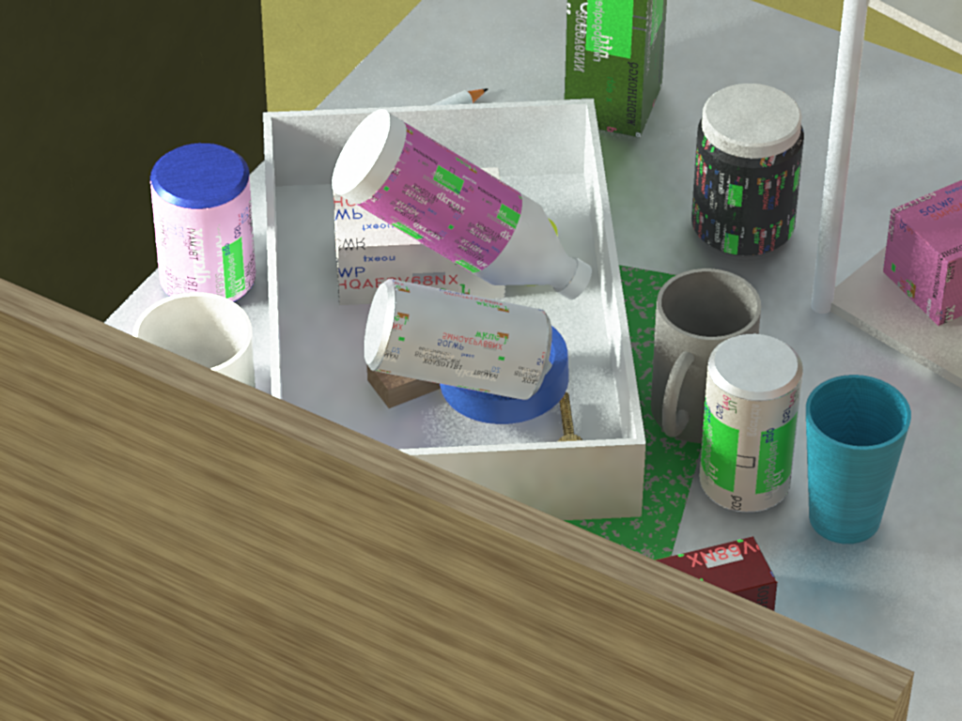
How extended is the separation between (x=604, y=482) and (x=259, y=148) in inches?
40.02

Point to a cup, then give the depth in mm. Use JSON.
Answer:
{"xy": [852, 453], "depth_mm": 2085}

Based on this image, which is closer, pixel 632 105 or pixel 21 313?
pixel 21 313

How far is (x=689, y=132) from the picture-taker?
248.8 centimetres

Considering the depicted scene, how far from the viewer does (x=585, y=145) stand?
242.0 cm

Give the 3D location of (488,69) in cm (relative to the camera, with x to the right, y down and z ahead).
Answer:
(0.7, -24.4, 254.6)

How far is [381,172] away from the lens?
2173 mm

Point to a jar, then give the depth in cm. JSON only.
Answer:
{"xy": [747, 169], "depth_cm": 231.2}

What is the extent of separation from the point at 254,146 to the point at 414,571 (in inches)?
62.74

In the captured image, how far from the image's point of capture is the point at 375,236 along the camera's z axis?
2.291m

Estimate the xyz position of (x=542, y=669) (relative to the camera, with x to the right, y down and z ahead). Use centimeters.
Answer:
(3.0, 15.3, 150.7)

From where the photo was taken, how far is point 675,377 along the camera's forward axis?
2.159 metres

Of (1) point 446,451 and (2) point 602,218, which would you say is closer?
(1) point 446,451

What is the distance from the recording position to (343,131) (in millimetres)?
2398

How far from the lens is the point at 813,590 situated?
2132mm

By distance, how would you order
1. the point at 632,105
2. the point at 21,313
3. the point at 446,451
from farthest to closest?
the point at 632,105 > the point at 446,451 > the point at 21,313

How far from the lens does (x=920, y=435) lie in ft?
7.354

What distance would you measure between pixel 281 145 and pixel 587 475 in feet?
1.403

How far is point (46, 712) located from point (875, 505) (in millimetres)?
642
